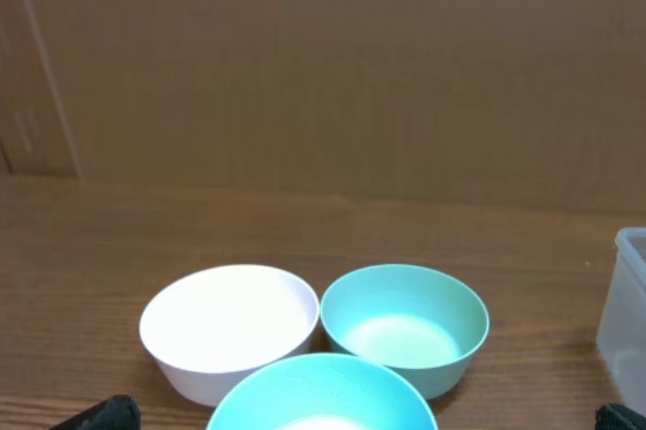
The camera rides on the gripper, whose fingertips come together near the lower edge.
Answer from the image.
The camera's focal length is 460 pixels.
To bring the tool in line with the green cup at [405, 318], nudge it right.
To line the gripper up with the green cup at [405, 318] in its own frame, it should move 2.9 centimeters to the right and 14.3 centimeters down.
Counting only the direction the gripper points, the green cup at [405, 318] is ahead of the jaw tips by 25.3 centimeters.
